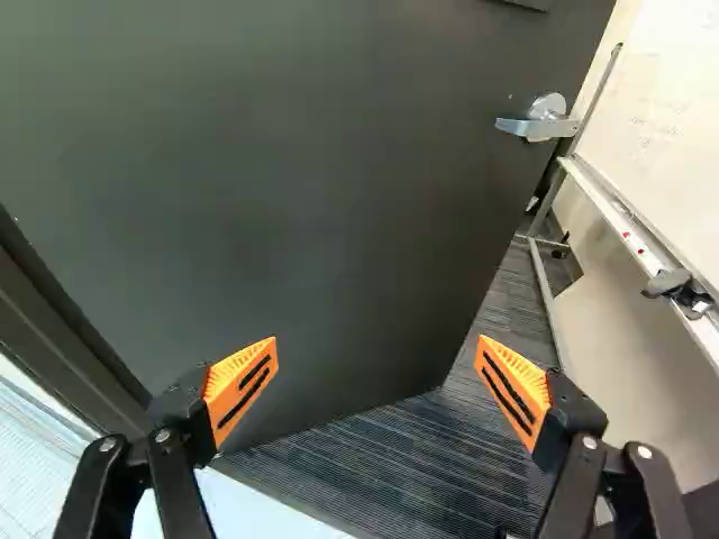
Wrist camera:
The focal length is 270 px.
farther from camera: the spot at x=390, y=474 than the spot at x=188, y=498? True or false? true
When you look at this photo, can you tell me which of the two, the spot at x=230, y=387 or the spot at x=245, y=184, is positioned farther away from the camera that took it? the spot at x=245, y=184
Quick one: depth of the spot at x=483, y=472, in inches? 35.8 inches
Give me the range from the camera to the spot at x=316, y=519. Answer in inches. 31.3 inches
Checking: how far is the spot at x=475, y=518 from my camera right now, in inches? 32.0 inches
